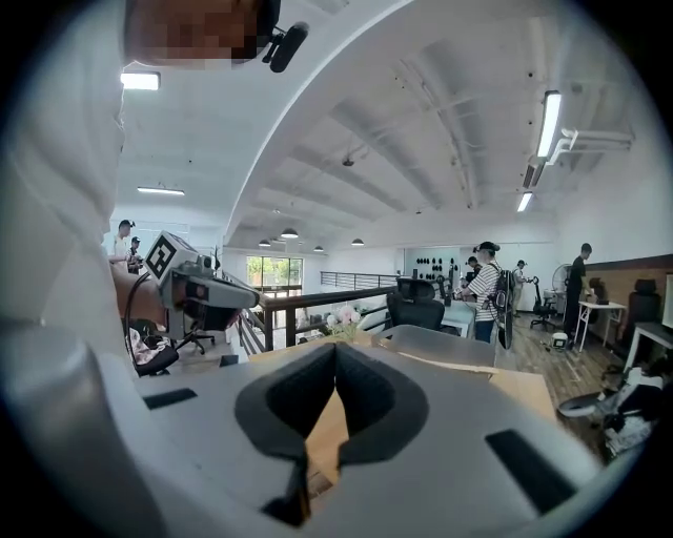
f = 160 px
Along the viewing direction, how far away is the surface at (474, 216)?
4.314 m.

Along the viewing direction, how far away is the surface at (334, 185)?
4.248 m.

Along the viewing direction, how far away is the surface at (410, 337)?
0.597 m.

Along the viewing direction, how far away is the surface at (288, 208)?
5.297 m.

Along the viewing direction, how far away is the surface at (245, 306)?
0.217 m.

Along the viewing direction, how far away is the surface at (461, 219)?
4.664 m.

